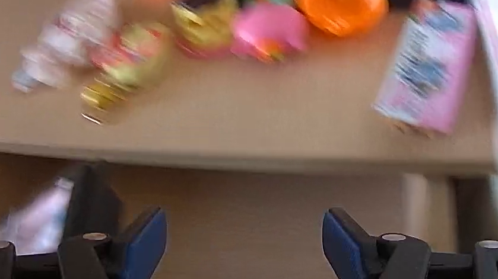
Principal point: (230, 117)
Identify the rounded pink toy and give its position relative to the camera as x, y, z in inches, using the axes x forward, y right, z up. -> (12.6, 0.9, 2.4)
